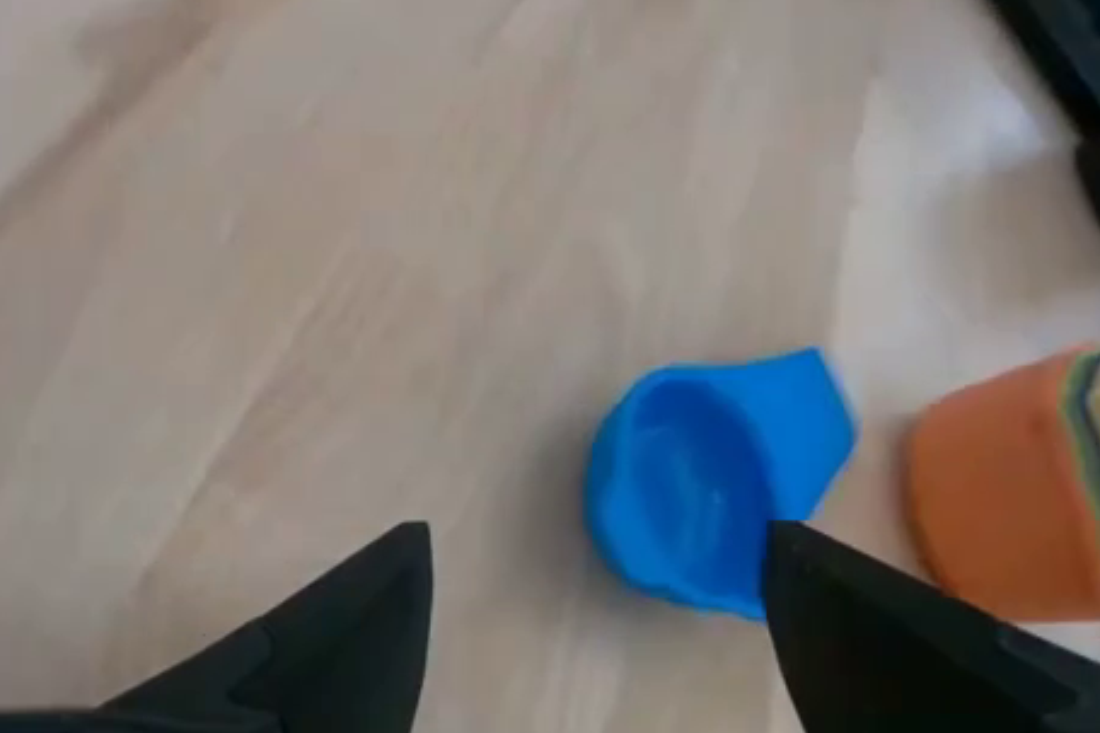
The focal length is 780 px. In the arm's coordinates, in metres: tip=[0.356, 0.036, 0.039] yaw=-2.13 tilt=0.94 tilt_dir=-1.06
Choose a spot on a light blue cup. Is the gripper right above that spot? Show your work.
Light blue cup: pixel (721, 448)
Spot straight below the gripper: (433, 608)
Offset right in the picture ~ 0.067 m
Offset up in the picture ~ 0.043 m
Picture right, in the arm's axes = (cos(yaw), sin(yaw)) = (cos(-2.13), sin(-2.13)) = (-0.531, -0.848)
Picture up, in the arm's axes = (-sin(yaw), cos(yaw)) = (0.848, -0.531)
Move = offset right * picture right + offset up * picture up = 0.067 * (-0.531, -0.848) + 0.043 * (0.848, -0.531) = (0.001, -0.080) m
Goal = tip + move = (0.356, 0.036) + (0.001, -0.080) = (0.357, -0.044) m
Distance to move = sqrt(0.001**2 + (-0.080)**2) = 0.080 m
Lined up (within 0.02 m)? 0.080 >= 0.02, so no
